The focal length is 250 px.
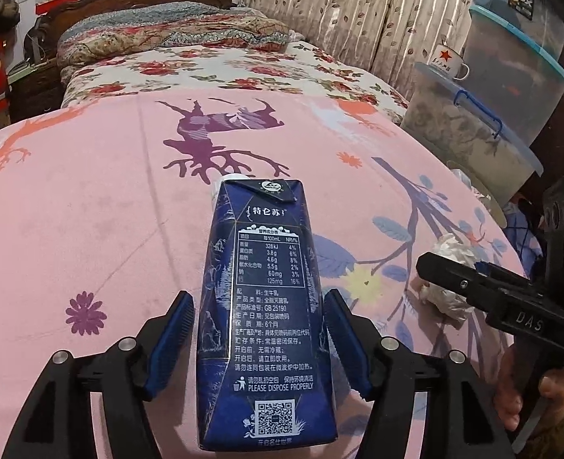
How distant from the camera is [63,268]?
4.11 inches

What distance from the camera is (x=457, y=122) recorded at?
49.6 cm

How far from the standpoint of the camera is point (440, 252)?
0.16 metres

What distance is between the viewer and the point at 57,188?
14.0 centimetres

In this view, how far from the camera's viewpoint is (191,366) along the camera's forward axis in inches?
3.92

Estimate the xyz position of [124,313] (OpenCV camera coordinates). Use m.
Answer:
(-0.081, 0.044, 0.104)

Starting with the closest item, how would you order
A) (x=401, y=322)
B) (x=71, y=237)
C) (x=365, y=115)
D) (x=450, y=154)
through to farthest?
(x=71, y=237) → (x=401, y=322) → (x=365, y=115) → (x=450, y=154)

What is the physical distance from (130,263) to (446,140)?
0.74 meters

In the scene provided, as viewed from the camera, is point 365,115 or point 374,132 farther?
point 365,115

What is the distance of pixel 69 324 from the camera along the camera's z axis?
0.285 feet

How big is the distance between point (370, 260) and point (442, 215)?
0.17 m

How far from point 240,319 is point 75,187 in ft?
0.58

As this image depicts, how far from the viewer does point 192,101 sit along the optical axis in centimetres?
31.3

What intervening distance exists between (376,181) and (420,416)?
0.24 meters

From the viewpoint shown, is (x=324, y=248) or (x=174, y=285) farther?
(x=324, y=248)

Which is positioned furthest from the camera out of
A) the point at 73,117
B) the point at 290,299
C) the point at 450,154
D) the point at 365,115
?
the point at 450,154

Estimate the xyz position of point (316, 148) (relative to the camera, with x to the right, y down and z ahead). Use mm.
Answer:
(42, -96, 282)

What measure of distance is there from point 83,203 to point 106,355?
0.14m

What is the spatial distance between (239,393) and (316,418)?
28mm

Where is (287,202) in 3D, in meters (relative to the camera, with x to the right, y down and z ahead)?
(0.003, -0.013, 0.122)

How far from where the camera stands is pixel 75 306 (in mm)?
95

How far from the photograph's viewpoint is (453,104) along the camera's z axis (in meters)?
0.48

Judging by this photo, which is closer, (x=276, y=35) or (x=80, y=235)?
(x=80, y=235)
